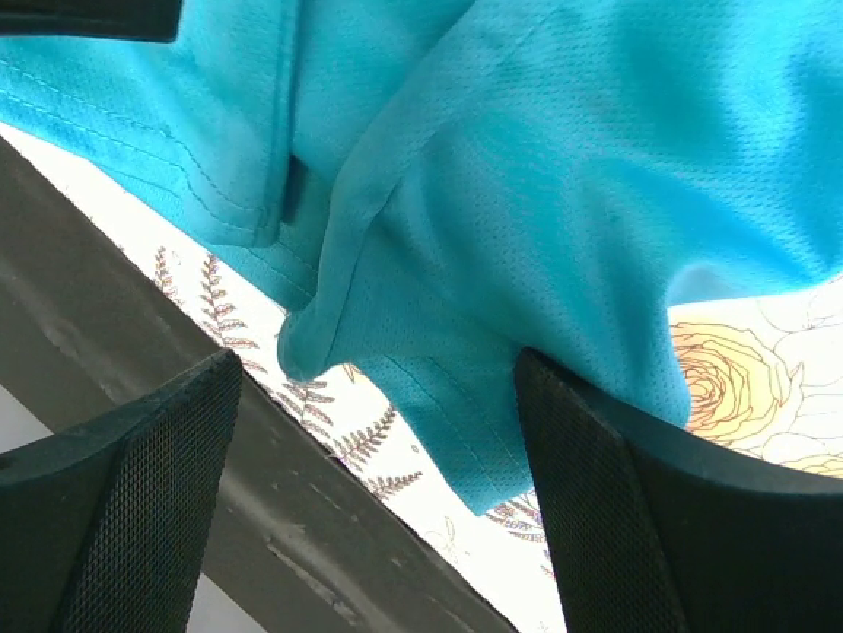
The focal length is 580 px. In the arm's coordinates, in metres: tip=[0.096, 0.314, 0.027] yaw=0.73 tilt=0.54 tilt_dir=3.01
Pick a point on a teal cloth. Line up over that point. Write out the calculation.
Teal cloth: pixel (471, 148)
Where the gripper would land: (377, 363)
Gap right in the image ~ 0.023 m
Gap up in the image ~ 0.059 m
Image right, in the arm's axes = (cos(yaw), sin(yaw)) = (cos(0.73), sin(0.73)) = (0.745, 0.667)
Image up, in the arm's axes = (-sin(yaw), cos(yaw)) = (-0.667, 0.745)
Move = gap right * image right + gap up * image up = 0.023 * (0.745, 0.667) + 0.059 * (-0.667, 0.745) = (-0.022, 0.059) m
New position = tip + move = (0.096, 0.314) + (-0.022, 0.059) = (0.074, 0.373) m
Distance to move = sqrt((-0.022)**2 + 0.059**2) = 0.063 m
Lined up already (within 0.02 m)? 0.063 >= 0.02, so no
